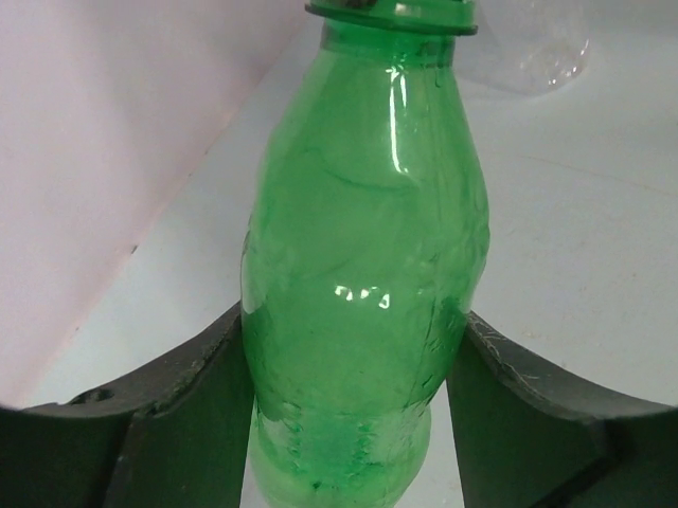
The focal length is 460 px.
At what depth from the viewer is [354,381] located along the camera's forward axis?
3.84 inches

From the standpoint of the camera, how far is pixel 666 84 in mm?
321

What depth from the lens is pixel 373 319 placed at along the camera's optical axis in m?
0.09

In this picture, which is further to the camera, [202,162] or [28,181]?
[202,162]

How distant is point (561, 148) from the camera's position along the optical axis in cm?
34.7

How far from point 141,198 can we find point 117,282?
0.12m

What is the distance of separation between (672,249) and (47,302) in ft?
2.32

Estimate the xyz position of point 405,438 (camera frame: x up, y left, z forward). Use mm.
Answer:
(-46, -17, 112)

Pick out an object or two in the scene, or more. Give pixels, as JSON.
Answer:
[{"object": "clear bottle", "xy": [536, 48]}]

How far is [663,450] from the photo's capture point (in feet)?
0.15

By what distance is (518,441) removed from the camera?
0.08 metres

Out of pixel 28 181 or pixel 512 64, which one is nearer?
pixel 512 64

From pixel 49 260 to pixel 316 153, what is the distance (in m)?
0.65

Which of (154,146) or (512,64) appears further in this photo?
(154,146)

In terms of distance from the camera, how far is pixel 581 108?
1.156ft

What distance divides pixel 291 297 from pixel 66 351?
0.68m

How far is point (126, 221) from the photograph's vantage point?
2.138 feet

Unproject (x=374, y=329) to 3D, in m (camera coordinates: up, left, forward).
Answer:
(-0.015, -0.007, 0.092)
